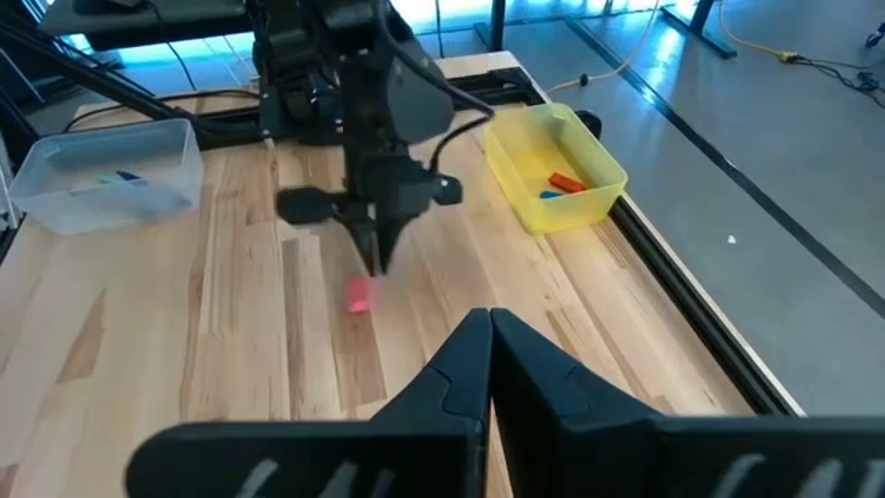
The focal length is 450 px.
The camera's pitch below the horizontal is 48°.
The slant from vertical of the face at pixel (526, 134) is 15°.
